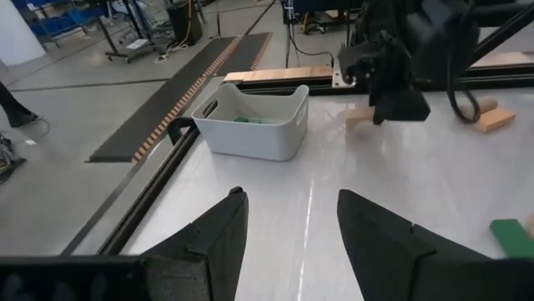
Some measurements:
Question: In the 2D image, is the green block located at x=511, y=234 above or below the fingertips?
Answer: below

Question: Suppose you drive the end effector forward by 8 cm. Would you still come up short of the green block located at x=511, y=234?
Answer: yes

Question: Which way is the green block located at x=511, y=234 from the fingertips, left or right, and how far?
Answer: 26 cm right

